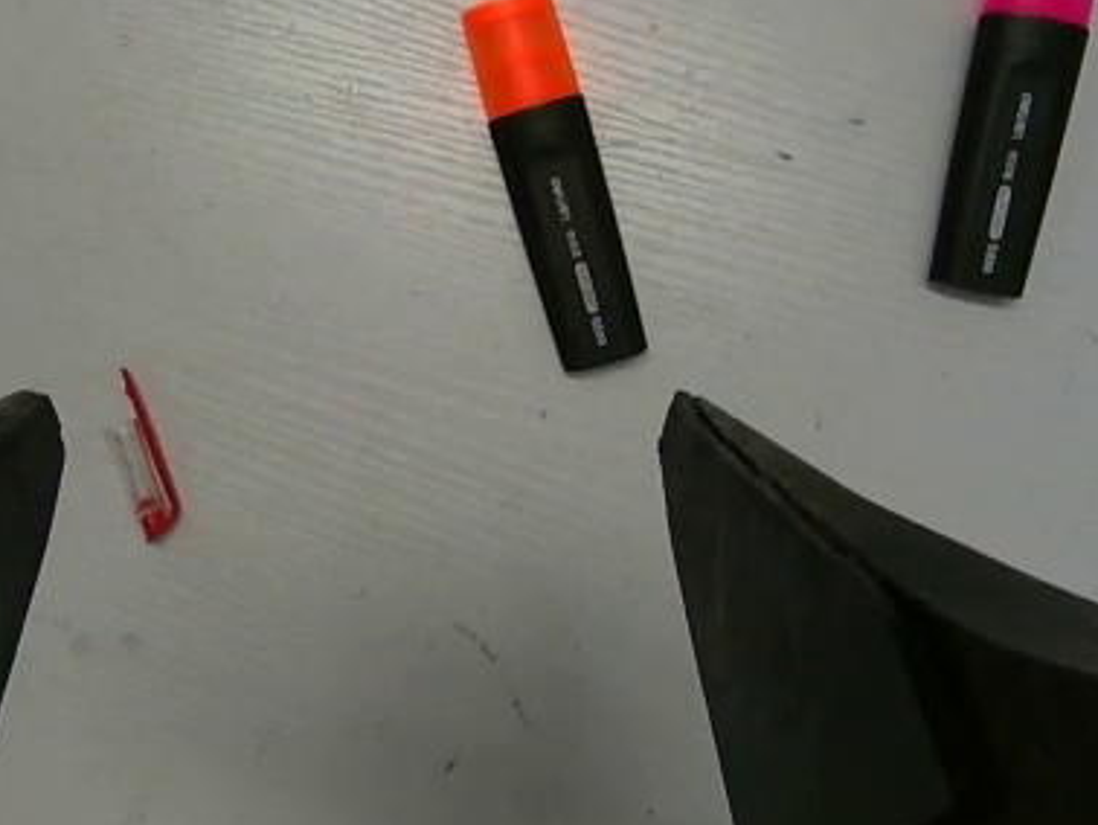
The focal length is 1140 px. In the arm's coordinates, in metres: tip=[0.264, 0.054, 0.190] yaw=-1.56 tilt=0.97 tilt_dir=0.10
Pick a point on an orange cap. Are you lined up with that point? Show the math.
Orange cap: at (518, 47)
Going straight down, the gripper lands at: (469, 400)
Error right in the image: about 0.015 m
Error up in the image: about 0.096 m
Image right, in the arm's axes = (cos(yaw), sin(yaw)) = (cos(-1.56), sin(-1.56)) = (0.011, -1.000)
Image up, in the arm's axes = (-sin(yaw), cos(yaw)) = (1.000, 0.011)
Move = error right * image right + error up * image up = 0.015 * (0.011, -1.000) + 0.096 * (1.000, 0.011) = (0.096, -0.014) m
Goal = tip + move = (0.264, 0.054) + (0.096, -0.014) = (0.360, 0.040) m
Length of the move = sqrt(0.096^2 + (-0.014)^2) = 0.097 m
Lined up (within 0.02 m)? 0.097 >= 0.02, so no
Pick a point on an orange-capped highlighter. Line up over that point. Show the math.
Orange-capped highlighter: at (544, 149)
Going straight down, the gripper lands at: (469, 400)
Error right in the image: about 0.022 m
Error up in the image: about 0.068 m
Image right, in the arm's axes = (cos(yaw), sin(yaw)) = (cos(-1.56), sin(-1.56)) = (0.011, -1.000)
Image up, in the arm's axes = (-sin(yaw), cos(yaw)) = (1.000, 0.011)
Move = error right * image right + error up * image up = 0.022 * (0.011, -1.000) + 0.068 * (1.000, 0.011) = (0.068, -0.021) m
Goal = tip + move = (0.264, 0.054) + (0.068, -0.021) = (0.332, 0.033) m
Length of the move = sqrt(0.068^2 + (-0.021)^2) = 0.071 m
Already lined up (within 0.02 m)? 0.071 >= 0.02, so no
